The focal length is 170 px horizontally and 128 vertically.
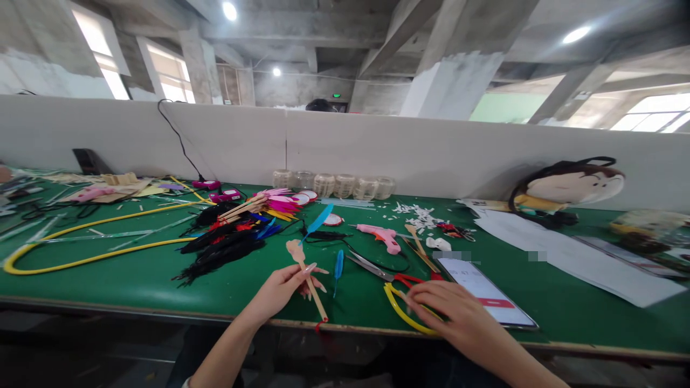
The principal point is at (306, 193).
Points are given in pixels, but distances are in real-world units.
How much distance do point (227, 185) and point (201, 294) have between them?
23.47 inches

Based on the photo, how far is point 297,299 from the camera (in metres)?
0.271

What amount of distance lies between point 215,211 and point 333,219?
0.360 m

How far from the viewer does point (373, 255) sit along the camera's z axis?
1.306ft

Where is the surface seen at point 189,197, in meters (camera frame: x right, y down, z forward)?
(-0.438, 0.018, 0.635)

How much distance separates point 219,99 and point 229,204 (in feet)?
16.720

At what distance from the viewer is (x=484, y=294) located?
0.310m

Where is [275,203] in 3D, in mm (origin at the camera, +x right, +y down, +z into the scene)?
(-95, 42, 525)

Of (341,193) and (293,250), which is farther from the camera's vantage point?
(341,193)

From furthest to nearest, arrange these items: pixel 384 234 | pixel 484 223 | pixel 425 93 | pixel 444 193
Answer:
pixel 425 93, pixel 444 193, pixel 484 223, pixel 384 234

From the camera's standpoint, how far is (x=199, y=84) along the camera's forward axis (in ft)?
11.173

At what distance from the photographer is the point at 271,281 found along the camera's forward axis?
0.264 metres

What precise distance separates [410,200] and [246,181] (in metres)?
0.743

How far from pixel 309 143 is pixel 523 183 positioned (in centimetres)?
89.7

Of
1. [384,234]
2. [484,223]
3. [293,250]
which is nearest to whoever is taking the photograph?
[293,250]

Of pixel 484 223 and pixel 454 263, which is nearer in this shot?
pixel 454 263

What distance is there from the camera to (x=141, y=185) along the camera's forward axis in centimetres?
69.5

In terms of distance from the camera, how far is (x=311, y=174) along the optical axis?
2.250 feet

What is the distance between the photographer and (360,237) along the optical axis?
1.505ft

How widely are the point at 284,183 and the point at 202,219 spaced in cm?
32.6

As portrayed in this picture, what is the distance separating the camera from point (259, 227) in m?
0.463

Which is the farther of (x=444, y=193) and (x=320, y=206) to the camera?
(x=444, y=193)

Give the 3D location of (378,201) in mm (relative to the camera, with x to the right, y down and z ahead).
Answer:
(295, 43, 693)
